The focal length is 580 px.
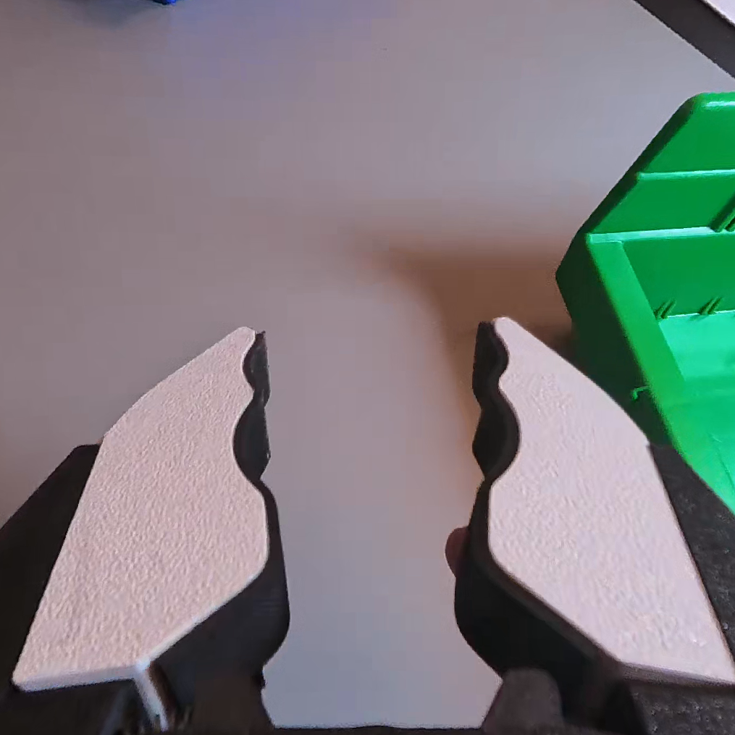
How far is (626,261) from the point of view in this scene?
204 mm

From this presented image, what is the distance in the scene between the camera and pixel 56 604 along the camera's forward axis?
68mm

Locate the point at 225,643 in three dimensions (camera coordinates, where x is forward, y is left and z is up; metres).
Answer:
(0.069, 0.017, -0.033)

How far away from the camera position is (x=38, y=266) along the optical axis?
240mm

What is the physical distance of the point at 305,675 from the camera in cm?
17.8

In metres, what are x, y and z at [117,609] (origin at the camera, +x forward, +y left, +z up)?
(0.068, 0.029, -0.028)

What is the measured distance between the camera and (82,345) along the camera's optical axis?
0.738 feet

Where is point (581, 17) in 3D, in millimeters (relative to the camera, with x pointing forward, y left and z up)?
(369, -137, 222)

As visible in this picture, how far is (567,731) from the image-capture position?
0.052 meters

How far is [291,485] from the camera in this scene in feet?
0.676

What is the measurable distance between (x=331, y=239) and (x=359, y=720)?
186 millimetres

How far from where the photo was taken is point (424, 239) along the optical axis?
10.52 inches

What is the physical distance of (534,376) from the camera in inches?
4.23
